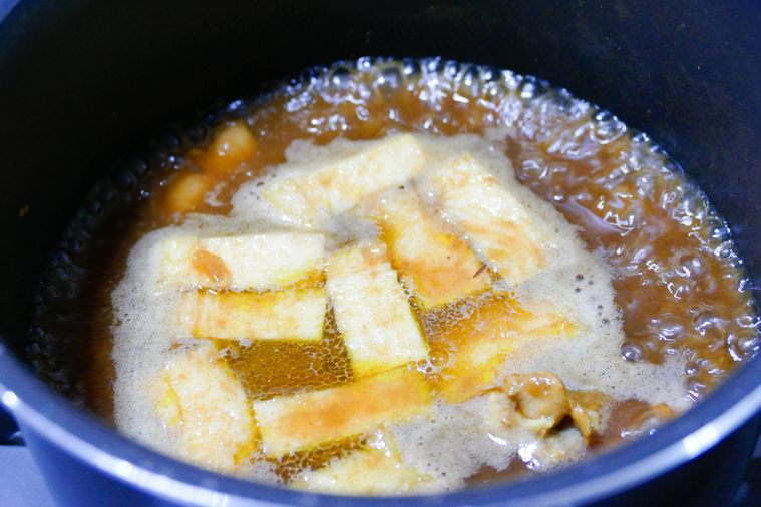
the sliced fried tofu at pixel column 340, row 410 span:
4.7 cm
